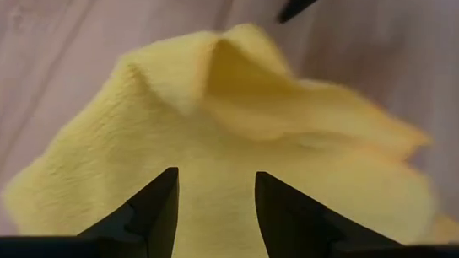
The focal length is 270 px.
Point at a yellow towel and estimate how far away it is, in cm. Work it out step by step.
Location: (168, 103)
Opposite edges: (5, 194), (415, 129)
Size in pixels = √((415 − 5)² + (194 − 129)²) = 415 px
Real size ≈ 19.8 cm
Distance from the camera = focal length × real size / size in pixels = 270 × 19.8 / 415 = 12.9 cm
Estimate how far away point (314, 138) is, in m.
0.137
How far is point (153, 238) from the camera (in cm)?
6.2
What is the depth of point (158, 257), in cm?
6.8
